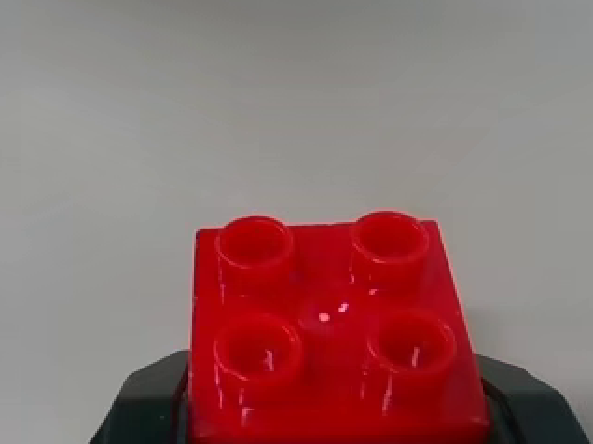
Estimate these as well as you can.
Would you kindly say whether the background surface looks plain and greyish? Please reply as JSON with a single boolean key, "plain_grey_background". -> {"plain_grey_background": true}
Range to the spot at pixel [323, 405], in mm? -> 72 mm
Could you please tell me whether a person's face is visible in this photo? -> No, there isn't one.
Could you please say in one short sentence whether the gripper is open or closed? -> It is at least partly open, with its dark fingers apart on either side of the red block.
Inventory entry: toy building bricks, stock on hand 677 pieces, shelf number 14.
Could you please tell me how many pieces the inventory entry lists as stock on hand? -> 677 pieces.
